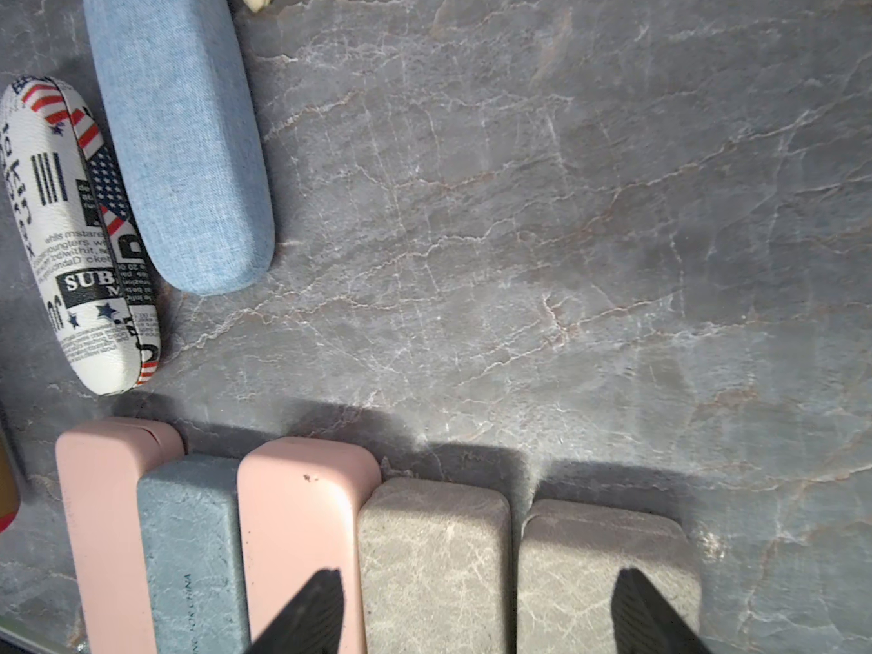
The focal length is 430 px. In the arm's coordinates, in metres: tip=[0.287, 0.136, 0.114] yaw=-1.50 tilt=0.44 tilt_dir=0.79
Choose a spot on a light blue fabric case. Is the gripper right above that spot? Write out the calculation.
Light blue fabric case: pixel (166, 51)
Spot straight below the gripper: (542, 441)
Offset right in the picture ~ -0.158 m
Offset up in the picture ~ 0.155 m
Picture right, in the arm's axes = (cos(yaw), sin(yaw)) = (cos(-1.50), sin(-1.50)) = (0.071, -0.997)
Picture up, in the arm's axes = (-sin(yaw), cos(yaw)) = (0.997, 0.071)
Move = offset right * picture right + offset up * picture up = -0.158 * (0.071, -0.997) + 0.155 * (0.997, 0.071) = (0.143, 0.169) m
Goal = tip + move = (0.287, 0.136) + (0.143, 0.169) = (0.430, 0.305) m
Distance to move = sqrt(0.143**2 + 0.169**2) = 0.221 m
Lined up (within 0.02 m)? 0.221 >= 0.02, so no
